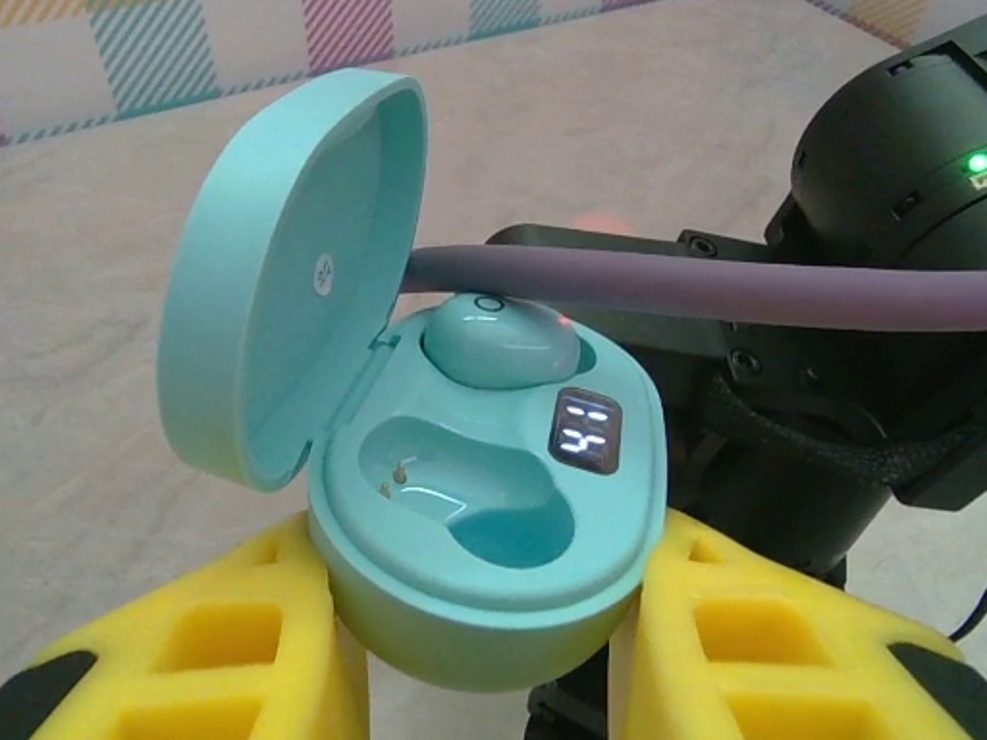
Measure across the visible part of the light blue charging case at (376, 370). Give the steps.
Real size ≈ 5.9 cm
Edges: (216, 166), (595, 648)
Size in pixels = √((595 - 216)² + (648 - 166)²) = 613 px
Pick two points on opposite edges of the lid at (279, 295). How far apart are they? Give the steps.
Real size ≈ 4.5 cm
Edges: (220, 474), (354, 70)
Size in pixels = √((354 - 220)² + (474 - 70)²) = 426 px
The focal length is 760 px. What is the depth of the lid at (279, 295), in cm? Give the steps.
Depth = focal length · real size / size in pixels = 760 · 4.5 / 426 = 8.0 cm
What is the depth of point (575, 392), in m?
0.099
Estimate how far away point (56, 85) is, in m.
0.606
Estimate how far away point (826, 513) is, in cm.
18.8
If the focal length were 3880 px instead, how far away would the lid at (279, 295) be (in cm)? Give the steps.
Depth = focal length · real size / size in pixels = 3880 · 4.5 / 426 = 41.0 cm
